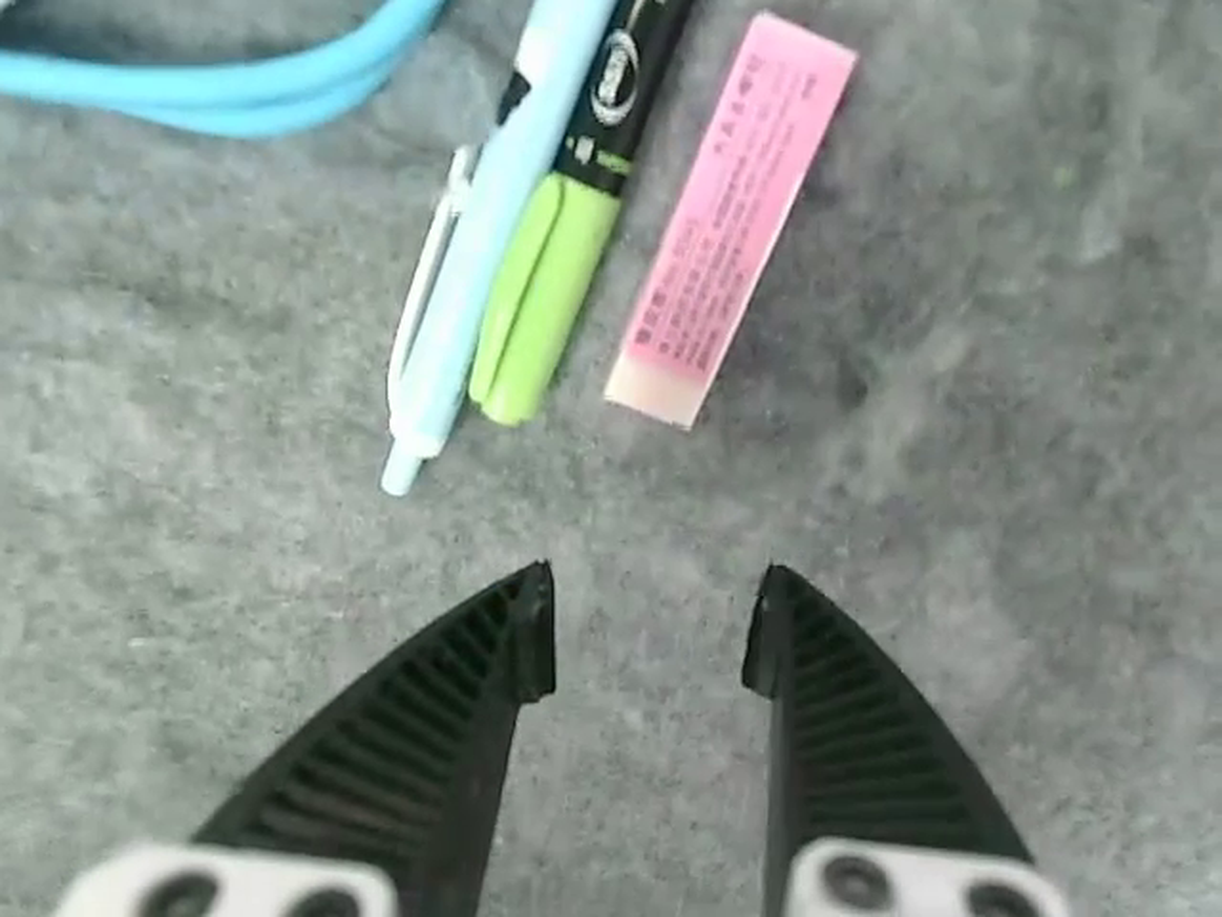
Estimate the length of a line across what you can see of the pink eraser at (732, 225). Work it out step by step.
True size ≈ 1.6 cm
Edge pixels: (679, 203), (776, 243)
Size in the image = √((776 - 679)² + (243 - 203)²) = 105 px
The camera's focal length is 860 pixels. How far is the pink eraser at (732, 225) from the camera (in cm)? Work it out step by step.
Depth = focal length × true size / size in the image = 860 × 1.6 / 105 = 13.1 cm
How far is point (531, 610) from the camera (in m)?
0.118
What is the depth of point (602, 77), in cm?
13.1
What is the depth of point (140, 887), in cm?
7.0
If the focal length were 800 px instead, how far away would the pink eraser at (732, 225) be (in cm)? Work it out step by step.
Depth = focal length × true size / size in the image = 800 × 1.6 / 105 = 12.2 cm
